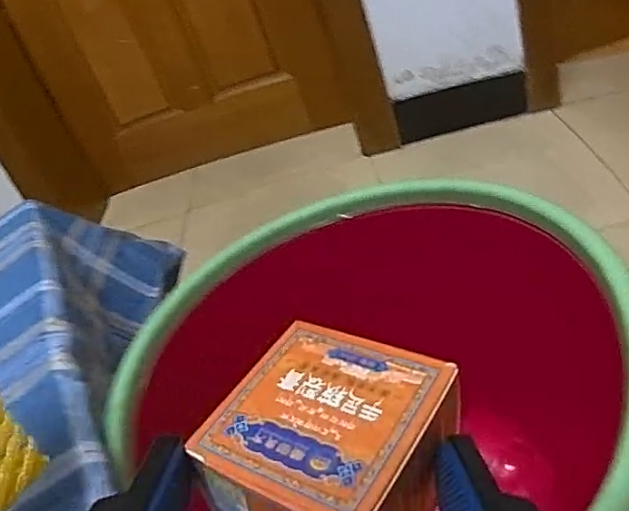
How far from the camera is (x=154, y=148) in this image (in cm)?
156.8

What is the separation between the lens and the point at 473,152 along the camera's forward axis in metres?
1.27

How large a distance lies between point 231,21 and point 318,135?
0.40 metres

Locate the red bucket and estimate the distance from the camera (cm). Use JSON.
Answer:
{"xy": [601, 311], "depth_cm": 21.5}

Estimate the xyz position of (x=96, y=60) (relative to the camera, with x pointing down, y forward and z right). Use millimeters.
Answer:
(-547, 1387, -593)

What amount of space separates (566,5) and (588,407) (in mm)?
1561

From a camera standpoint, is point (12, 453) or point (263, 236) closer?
point (12, 453)

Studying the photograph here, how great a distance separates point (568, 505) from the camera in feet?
1.06

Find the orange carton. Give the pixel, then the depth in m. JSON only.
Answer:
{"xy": [329, 447], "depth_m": 0.107}

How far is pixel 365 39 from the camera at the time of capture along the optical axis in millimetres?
1193

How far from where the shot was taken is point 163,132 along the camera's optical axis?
154.1cm

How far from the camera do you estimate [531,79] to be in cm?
127.1

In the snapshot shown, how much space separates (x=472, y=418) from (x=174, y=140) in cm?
135.2

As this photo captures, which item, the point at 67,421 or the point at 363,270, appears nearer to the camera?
the point at 67,421

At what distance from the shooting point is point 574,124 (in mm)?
1254

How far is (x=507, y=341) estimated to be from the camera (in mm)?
329

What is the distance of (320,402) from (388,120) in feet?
4.18

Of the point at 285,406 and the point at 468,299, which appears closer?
the point at 285,406

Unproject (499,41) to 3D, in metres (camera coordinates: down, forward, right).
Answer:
(-0.522, 1.221, 0.441)
